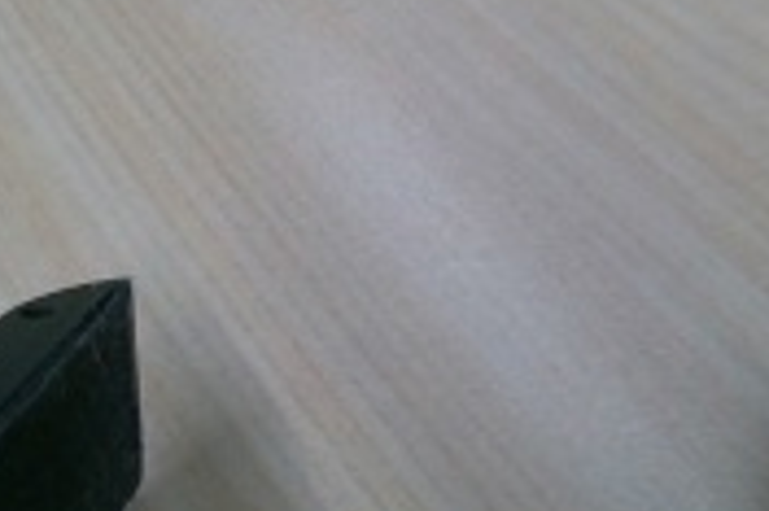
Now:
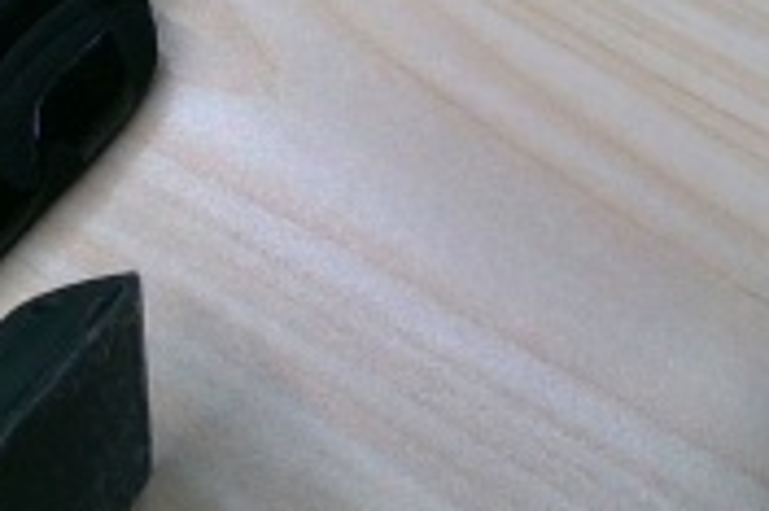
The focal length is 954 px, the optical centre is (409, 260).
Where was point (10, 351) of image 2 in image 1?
on the gripper
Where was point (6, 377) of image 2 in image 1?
on the gripper
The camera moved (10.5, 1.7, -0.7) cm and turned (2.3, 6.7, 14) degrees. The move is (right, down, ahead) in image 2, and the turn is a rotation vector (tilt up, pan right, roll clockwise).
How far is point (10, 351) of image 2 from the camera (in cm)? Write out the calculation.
Match in image 1: it moves with the camera, so can't triangulate
Estimated depth ≈ 7.3 cm
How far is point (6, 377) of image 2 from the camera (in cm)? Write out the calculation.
Match in image 1: it moves with the camera, so can't triangulate
Estimated depth ≈ 6.9 cm
